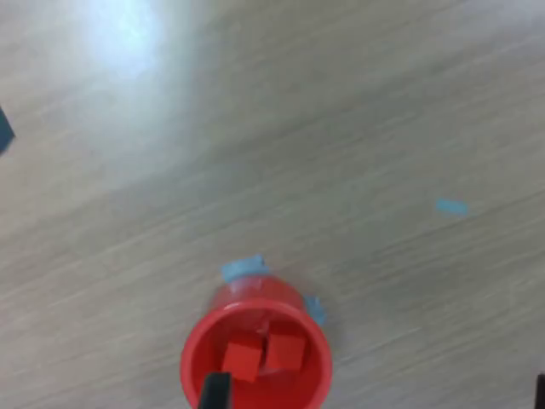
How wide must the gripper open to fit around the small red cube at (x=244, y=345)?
1.0 inches
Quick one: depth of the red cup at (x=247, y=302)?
12.6 inches
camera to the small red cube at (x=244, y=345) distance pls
14.8 inches
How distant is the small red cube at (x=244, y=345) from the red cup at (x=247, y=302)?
2.7 inches
